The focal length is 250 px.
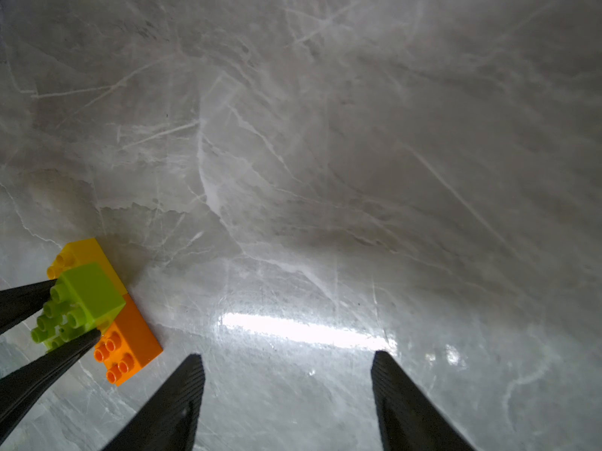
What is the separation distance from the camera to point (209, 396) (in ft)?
0.569

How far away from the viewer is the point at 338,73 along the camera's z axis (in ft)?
0.403

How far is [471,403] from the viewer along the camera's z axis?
0.425 ft

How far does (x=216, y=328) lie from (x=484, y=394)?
5.79 inches

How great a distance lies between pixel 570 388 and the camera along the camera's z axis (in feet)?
0.389

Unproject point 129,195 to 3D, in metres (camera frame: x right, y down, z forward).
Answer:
(-0.119, -0.020, 0.166)

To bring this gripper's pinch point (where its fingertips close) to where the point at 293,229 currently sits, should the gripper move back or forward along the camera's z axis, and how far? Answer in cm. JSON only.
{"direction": "forward", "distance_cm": 4.5}

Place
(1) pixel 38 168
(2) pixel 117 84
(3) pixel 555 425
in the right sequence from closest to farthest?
(3) pixel 555 425
(2) pixel 117 84
(1) pixel 38 168

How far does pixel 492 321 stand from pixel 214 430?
7.26 inches

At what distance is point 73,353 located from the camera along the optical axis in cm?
12.5

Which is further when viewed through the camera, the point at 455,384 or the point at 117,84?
the point at 117,84

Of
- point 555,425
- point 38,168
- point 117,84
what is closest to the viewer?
point 555,425

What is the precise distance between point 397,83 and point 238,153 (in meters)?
0.085

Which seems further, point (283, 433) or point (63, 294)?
point (283, 433)

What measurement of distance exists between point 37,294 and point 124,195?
72mm

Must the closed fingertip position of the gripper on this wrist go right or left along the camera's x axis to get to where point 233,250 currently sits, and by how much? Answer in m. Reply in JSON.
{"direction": "left", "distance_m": 0.034}

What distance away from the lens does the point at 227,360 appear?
0.540 ft

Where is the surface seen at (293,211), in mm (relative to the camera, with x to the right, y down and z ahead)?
(-5, -7, 138)

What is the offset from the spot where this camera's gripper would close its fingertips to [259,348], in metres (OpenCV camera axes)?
(-0.019, 0.021, 0.061)

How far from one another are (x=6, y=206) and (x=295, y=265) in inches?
10.59

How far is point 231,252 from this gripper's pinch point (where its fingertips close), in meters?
0.076

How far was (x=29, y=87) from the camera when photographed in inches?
6.97

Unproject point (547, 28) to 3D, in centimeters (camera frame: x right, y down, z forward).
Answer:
(9.2, -6.9, 10.3)

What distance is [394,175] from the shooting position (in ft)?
0.405

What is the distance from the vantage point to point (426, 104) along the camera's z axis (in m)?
0.116

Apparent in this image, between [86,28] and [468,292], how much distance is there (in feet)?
0.878

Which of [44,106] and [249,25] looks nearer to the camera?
[249,25]
